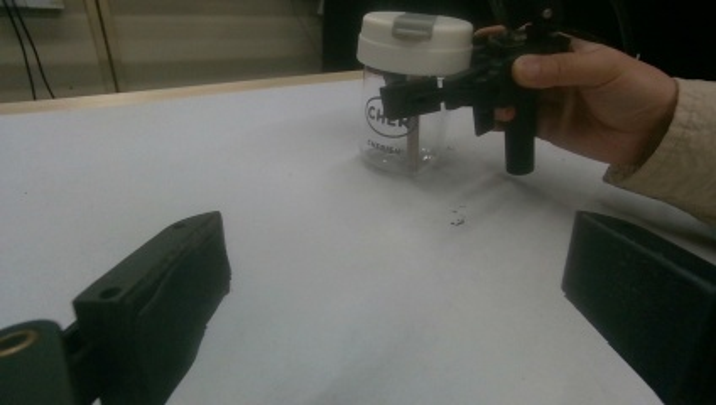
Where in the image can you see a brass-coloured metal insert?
(17,345)

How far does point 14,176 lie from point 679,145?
43.8cm

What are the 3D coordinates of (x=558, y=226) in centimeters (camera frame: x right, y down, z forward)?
(15.2, 1.8, 27.8)

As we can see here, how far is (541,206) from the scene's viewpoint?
299mm

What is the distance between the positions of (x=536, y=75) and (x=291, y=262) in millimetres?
186

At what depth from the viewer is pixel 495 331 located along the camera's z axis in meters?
0.186

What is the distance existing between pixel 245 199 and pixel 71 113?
21.2cm

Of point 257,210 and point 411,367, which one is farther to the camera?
point 257,210

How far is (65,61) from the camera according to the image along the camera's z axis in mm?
1153

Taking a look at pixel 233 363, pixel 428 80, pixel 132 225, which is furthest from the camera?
pixel 428 80

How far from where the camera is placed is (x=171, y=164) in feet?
0.932

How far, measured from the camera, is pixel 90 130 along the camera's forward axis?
1.024ft

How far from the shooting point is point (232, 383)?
0.148m

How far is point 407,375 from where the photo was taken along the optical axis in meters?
0.160

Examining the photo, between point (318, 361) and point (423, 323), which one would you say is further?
point (423, 323)

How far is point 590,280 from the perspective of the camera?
0.084 meters

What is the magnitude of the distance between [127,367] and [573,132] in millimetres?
299

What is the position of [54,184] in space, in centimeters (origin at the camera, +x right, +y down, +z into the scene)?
(-20.5, -1.2, 24.6)
